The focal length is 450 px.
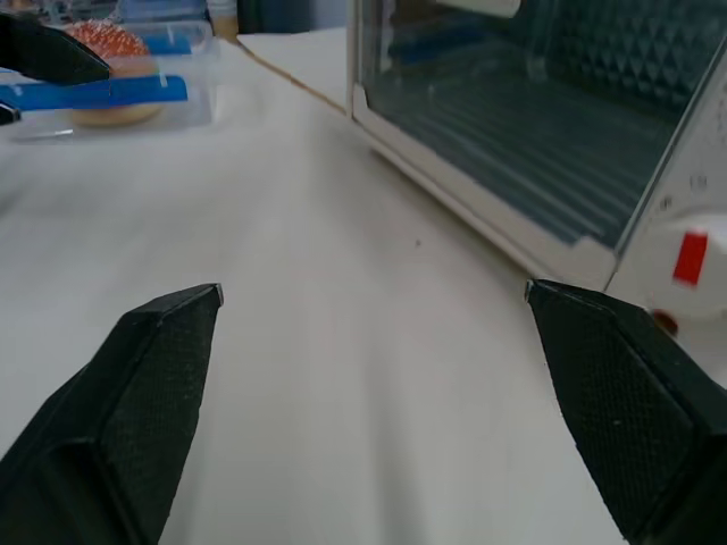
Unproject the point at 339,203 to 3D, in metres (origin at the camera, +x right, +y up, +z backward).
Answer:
(-0.015, 0.051, -0.344)

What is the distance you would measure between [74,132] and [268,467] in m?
0.42

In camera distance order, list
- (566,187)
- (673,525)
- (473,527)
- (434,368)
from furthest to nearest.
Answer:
(566,187) → (434,368) → (473,527) → (673,525)

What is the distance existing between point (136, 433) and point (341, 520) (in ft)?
0.42

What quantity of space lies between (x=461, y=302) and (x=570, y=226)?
7.2cm

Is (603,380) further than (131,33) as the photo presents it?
No

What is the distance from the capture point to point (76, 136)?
1.414 feet

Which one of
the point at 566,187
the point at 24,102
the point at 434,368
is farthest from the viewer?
the point at 24,102

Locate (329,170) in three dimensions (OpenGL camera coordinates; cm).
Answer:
(-2.4, 8.5, -38.7)

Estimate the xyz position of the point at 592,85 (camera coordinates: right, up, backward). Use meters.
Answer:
(0.191, 0.150, -0.362)

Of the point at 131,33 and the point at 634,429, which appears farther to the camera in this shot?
the point at 131,33

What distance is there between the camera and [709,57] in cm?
15.4

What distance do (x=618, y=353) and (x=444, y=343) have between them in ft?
0.55

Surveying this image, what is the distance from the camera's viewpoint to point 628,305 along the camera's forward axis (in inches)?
3.02

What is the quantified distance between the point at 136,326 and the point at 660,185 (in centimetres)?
18.9

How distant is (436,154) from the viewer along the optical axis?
1.023 feet

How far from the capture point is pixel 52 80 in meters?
0.27

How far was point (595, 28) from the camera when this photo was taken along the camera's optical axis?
35.5cm

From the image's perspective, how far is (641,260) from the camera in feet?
0.61

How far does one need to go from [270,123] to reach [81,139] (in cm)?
18.2

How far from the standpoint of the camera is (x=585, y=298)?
82mm

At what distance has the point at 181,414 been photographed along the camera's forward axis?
78 mm

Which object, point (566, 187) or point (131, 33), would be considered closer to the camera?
point (566, 187)
